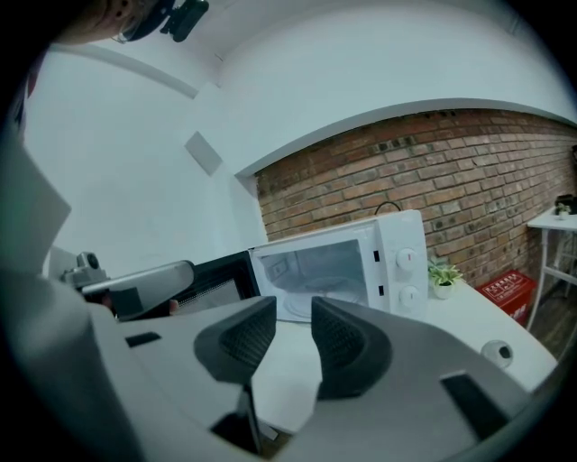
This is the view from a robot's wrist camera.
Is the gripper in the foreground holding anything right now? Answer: No, there's nothing between its two dark fingertips.
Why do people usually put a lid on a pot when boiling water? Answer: It traps the heat so the water boils faster.
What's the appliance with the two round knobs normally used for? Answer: It's a microwave, used for heating up or cooking food.
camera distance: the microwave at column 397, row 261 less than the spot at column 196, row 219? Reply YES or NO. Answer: YES
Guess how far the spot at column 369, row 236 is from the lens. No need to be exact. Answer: 254 mm
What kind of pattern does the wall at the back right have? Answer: Rows of exposed reddish-brown bricks
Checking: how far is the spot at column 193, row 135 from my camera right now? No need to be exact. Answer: 530 mm
